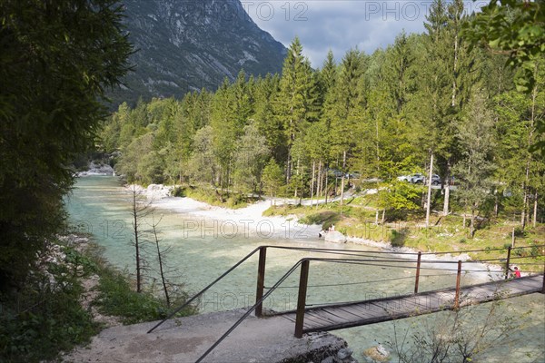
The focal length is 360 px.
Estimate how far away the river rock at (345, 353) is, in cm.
549.2
